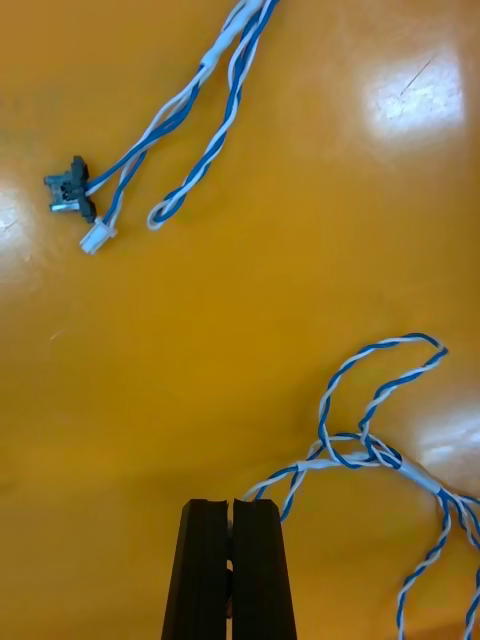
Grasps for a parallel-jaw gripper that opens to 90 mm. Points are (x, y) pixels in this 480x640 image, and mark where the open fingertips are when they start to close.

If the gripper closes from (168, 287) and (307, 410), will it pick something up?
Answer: No

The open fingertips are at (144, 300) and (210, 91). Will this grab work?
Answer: No

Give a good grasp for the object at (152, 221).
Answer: [[132, 158], [216, 241]]

